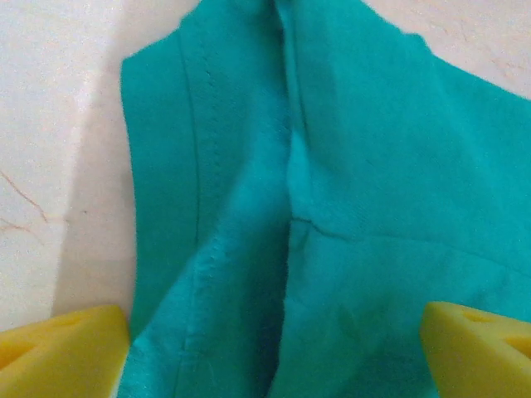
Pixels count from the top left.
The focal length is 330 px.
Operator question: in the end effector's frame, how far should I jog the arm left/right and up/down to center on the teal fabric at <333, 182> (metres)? It's 0.018 m right and 0.035 m up in the gripper's frame.
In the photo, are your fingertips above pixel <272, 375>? Yes.
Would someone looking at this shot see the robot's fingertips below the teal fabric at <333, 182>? Yes.
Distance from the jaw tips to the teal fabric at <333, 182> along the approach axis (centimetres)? I'd say 1.7 cm.
